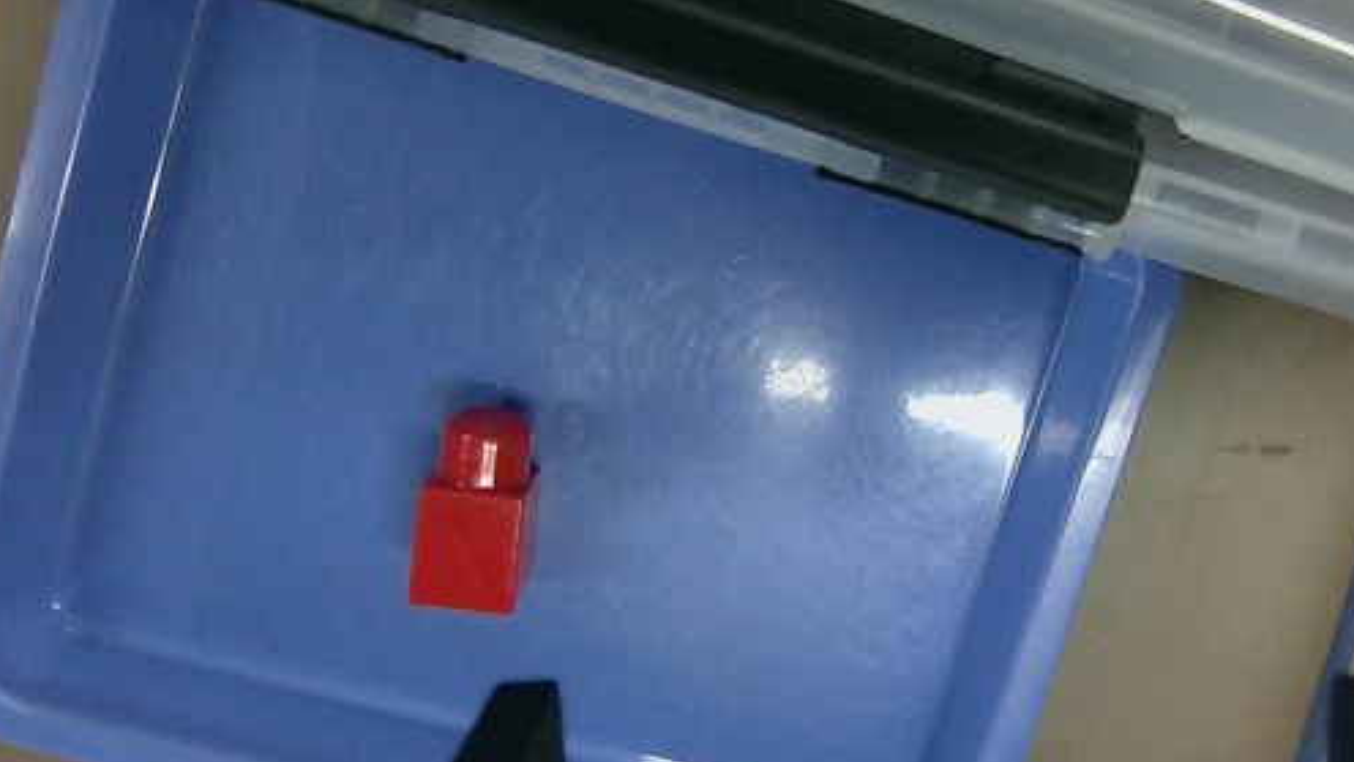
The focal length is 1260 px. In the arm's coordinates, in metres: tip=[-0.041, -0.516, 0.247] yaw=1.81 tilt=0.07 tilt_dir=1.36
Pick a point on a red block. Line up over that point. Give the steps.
Red block: pixel (473, 509)
Where the gripper would land: (843, 316)
Offset right in the image: about -0.113 m
Offset up in the image: about -0.050 m
Image right, in the arm's axes = (cos(yaw), sin(yaw)) = (cos(1.81), sin(1.81)) = (-0.237, 0.972)
Image up, in the arm's axes = (-sin(yaw), cos(yaw)) = (-0.972, -0.237)
Move = offset right * image right + offset up * image up = -0.113 * (-0.237, 0.972) + (-0.050) * (-0.972, -0.237) = (0.075, -0.098) m
Goal = tip + move = (-0.041, -0.516) + (0.075, -0.098) = (0.034, -0.614) m
Length of the move = sqrt(0.075^2 + (-0.098)^2) = 0.123 m
Lined up before moving (within 0.02 m)? 0.123 >= 0.02, so no
